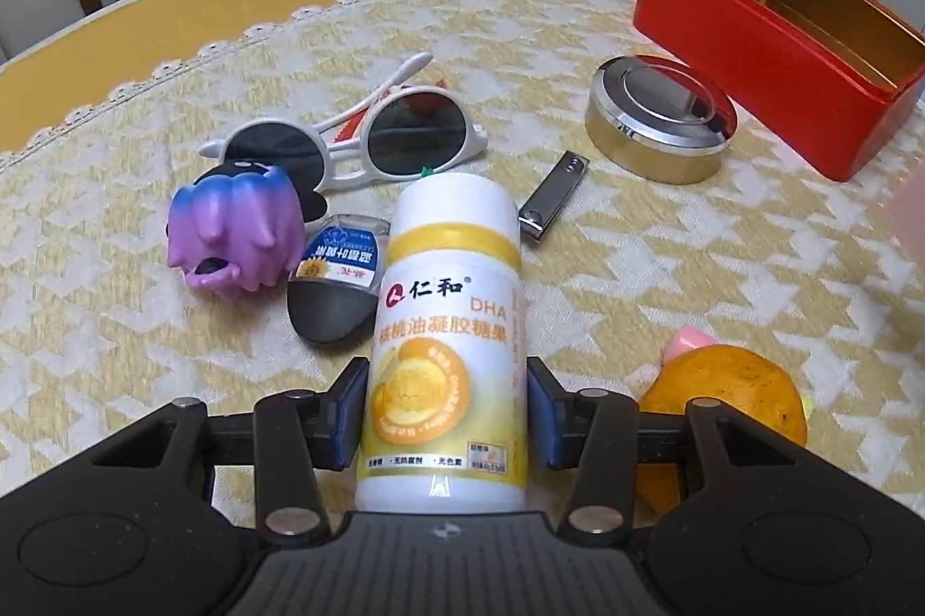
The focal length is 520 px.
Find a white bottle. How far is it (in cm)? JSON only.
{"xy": [451, 338], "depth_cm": 12.7}
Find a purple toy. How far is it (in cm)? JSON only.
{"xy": [234, 228], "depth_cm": 16.1}
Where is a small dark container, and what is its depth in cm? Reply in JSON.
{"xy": [334, 290], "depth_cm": 17.5}
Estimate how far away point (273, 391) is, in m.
0.167
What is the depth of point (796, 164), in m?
0.234
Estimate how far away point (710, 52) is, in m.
0.266
